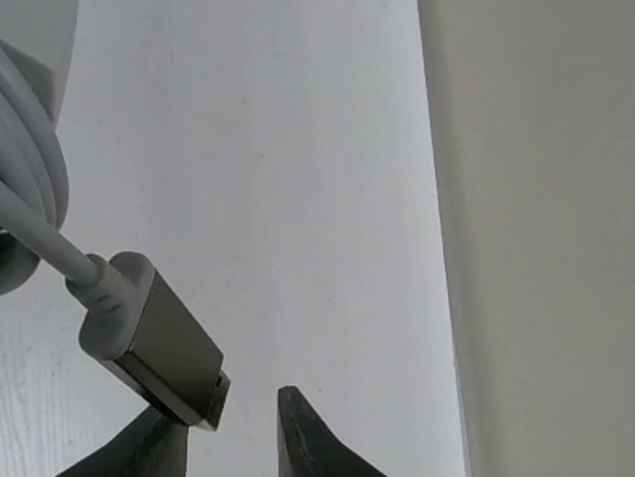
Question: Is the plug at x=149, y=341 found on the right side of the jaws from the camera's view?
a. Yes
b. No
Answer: b

